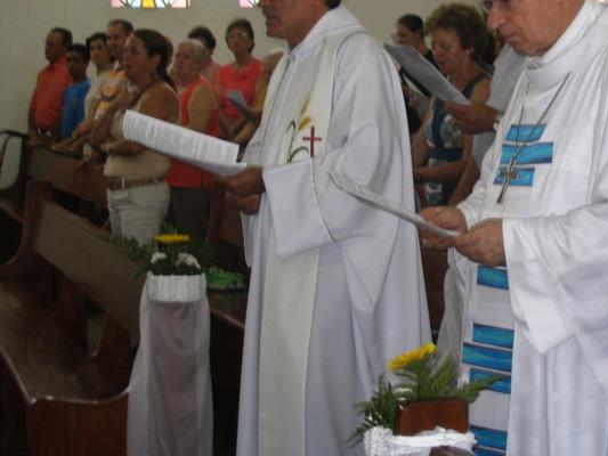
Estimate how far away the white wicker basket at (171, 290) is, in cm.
460.5
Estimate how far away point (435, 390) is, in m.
2.303
